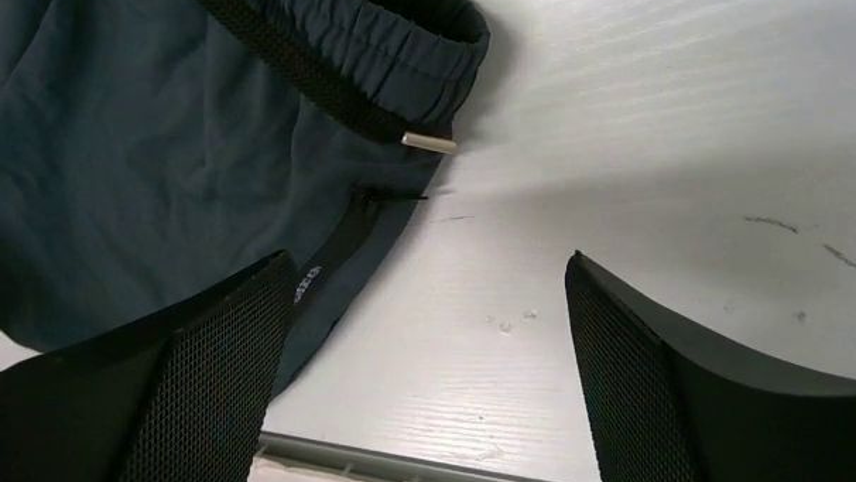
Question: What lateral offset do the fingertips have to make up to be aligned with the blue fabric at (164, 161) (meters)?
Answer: My estimate is 0.149 m to the left.

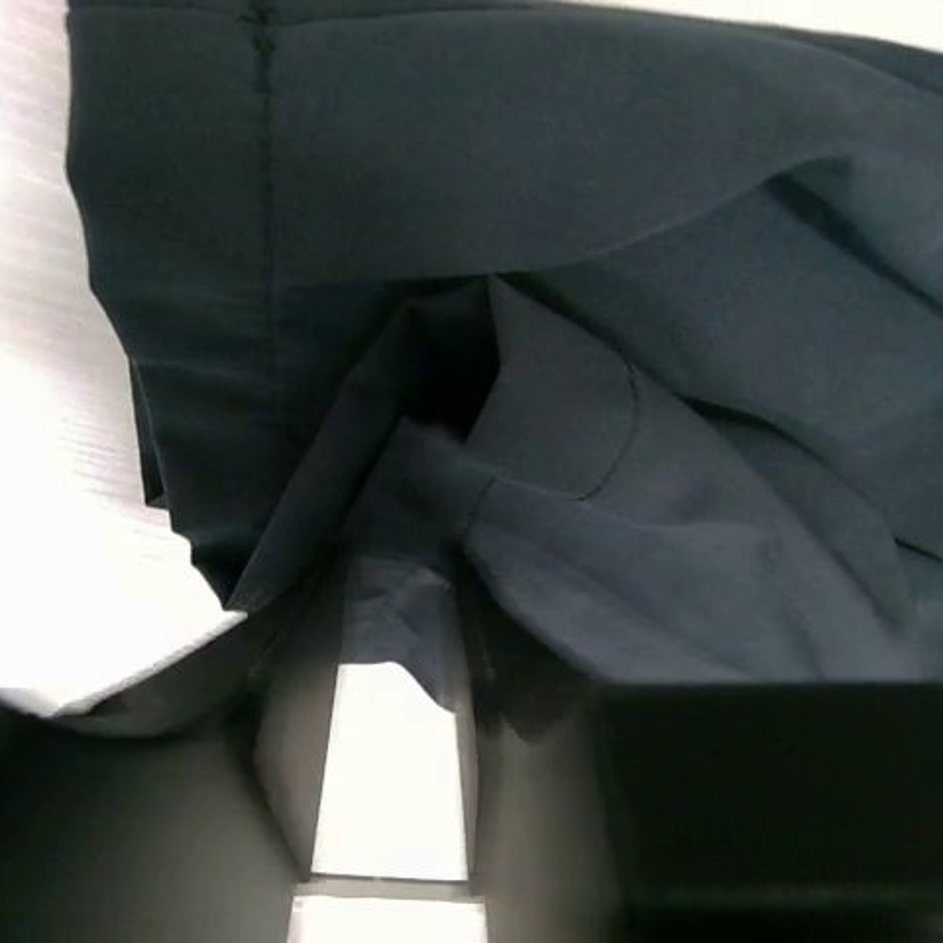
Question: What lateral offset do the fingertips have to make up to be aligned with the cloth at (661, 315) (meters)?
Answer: My estimate is 0.044 m to the right.

